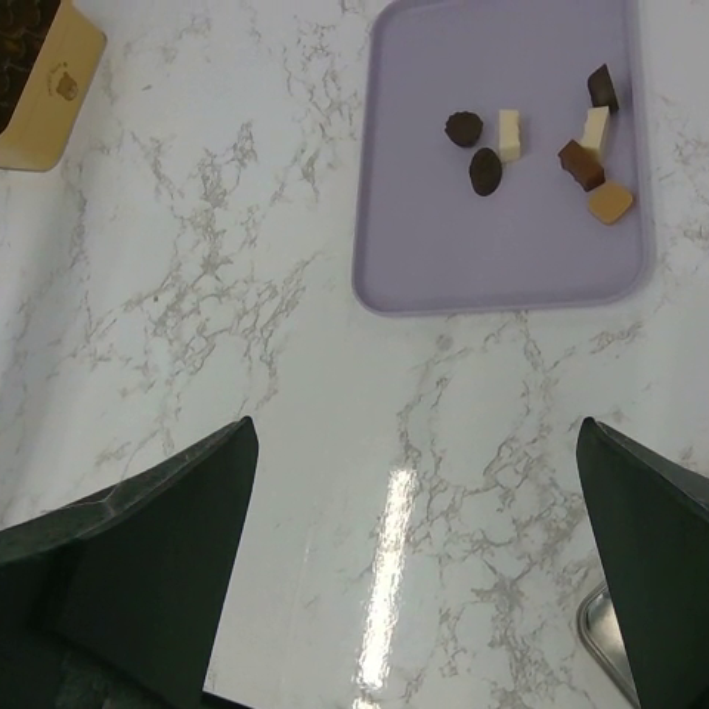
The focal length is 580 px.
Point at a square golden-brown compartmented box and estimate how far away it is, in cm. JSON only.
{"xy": [25, 55], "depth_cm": 60.1}
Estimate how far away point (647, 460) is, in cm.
11.1
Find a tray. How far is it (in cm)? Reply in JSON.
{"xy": [439, 247], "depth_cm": 45.5}
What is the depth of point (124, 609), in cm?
8.4
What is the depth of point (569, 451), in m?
0.39
